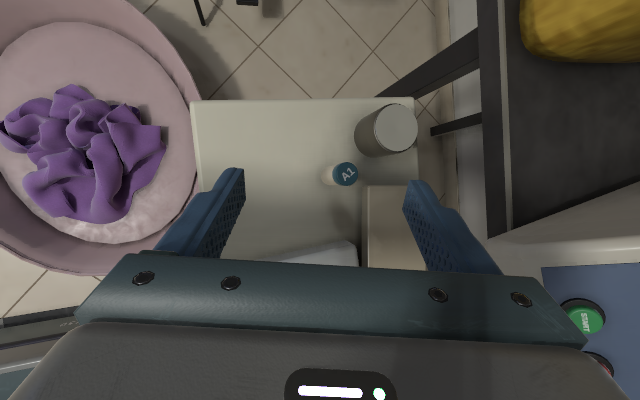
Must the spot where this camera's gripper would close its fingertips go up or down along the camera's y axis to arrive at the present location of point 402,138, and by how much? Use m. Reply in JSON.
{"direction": "up", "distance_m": 0.058}

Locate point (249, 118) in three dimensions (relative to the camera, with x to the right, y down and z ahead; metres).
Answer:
(-0.077, -0.089, 0.318)

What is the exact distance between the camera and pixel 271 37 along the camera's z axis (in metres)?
0.96

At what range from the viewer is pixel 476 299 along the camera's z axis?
0.232 feet

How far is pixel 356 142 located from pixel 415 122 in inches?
2.77

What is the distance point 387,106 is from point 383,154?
51 millimetres

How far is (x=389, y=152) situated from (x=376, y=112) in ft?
0.14

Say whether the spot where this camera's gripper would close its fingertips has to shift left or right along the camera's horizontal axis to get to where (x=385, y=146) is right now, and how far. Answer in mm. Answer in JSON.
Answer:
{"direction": "right", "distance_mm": 64}

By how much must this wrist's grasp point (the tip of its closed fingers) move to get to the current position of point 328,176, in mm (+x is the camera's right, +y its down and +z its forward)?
(6, -19, 147)

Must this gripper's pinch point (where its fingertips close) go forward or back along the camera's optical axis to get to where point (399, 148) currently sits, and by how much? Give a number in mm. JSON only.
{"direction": "forward", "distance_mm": 138}

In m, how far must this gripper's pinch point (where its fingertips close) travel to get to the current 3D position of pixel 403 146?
0.17

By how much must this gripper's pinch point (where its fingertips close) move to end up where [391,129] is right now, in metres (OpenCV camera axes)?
(0.071, -0.067, 0.136)

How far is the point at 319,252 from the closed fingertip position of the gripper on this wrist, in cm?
16.2

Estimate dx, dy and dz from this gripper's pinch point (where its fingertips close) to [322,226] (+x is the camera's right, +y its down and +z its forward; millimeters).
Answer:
(0, 37, 182)

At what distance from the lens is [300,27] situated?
0.98 metres

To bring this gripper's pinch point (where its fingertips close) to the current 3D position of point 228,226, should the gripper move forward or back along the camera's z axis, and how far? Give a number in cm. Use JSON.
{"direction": "back", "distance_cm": 3.0}

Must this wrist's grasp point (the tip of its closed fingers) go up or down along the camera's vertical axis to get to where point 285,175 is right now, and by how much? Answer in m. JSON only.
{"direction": "up", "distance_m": 0.022}

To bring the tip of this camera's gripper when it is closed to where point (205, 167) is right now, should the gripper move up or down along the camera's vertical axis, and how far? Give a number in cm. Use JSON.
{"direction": "up", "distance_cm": 2.9}

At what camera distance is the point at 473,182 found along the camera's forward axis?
1.02m

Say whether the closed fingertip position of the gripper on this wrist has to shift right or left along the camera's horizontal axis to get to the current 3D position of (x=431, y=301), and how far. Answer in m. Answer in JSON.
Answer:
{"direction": "right", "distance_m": 0.023}
